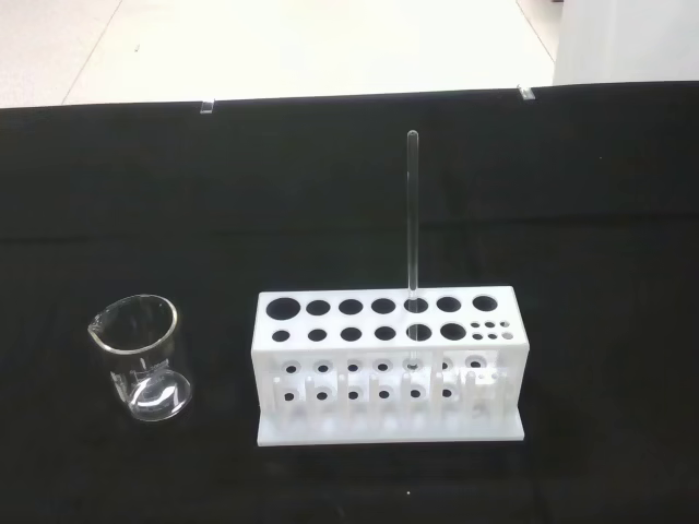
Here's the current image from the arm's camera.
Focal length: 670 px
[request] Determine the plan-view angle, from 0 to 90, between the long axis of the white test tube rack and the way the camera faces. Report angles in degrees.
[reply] approximately 89 deg
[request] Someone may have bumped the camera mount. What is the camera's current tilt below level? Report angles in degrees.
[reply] approximately 41 deg
